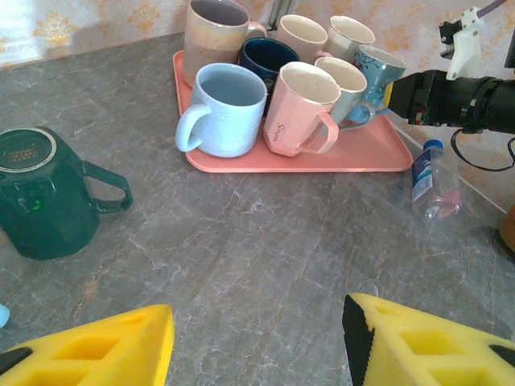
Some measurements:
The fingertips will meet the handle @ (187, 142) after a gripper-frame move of 9 cm to the left, 4 cm down and 30 cm forward.
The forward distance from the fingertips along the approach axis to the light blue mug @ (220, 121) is 31 cm.
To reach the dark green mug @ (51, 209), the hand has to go left.
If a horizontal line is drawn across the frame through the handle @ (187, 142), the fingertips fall below it.
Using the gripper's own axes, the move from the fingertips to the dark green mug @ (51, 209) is 17 cm to the left, 5 cm down and 15 cm forward.
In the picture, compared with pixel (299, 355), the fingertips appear higher.
